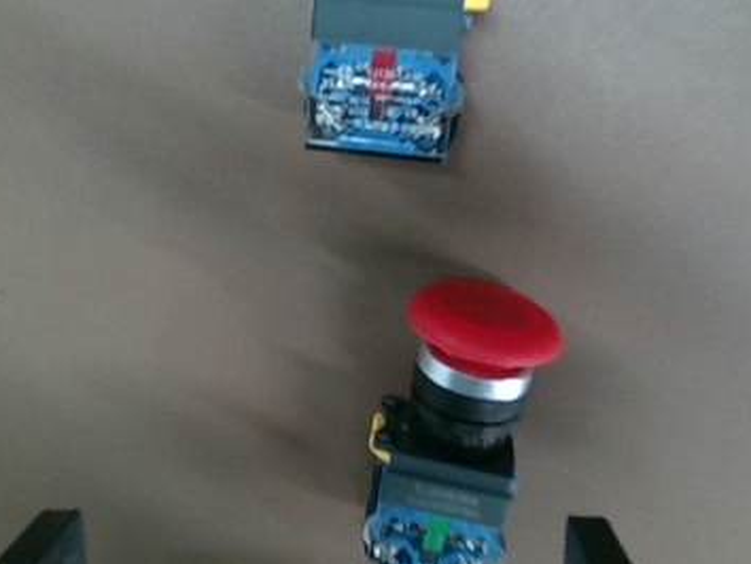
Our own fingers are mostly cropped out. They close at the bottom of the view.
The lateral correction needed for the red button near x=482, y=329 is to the right.
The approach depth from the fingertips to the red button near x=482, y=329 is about 3 centimetres.
